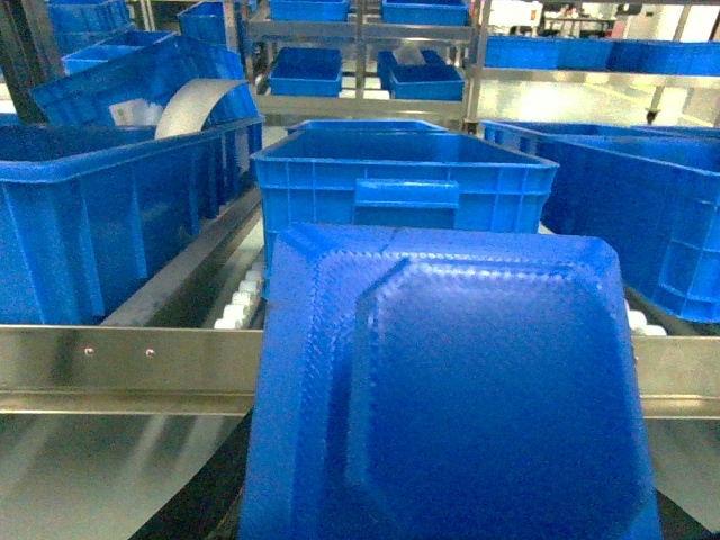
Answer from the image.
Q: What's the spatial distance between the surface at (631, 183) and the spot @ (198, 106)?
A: About 67.7 cm.
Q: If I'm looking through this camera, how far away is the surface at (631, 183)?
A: About 58.3 cm.
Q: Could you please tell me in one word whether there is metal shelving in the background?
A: Yes
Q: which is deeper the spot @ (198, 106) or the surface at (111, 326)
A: The spot @ (198, 106).
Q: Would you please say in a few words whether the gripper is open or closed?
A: Can't tell from this view
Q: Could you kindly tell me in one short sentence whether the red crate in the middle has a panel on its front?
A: The crate in the middle is blue, not red, and it does have a panel on its front.
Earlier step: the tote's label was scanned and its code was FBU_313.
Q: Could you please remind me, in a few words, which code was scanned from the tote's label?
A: FBU_313
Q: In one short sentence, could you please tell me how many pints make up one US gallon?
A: There are eight pints in one US gallon.
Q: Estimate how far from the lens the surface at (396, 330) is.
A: About 6.6 cm.
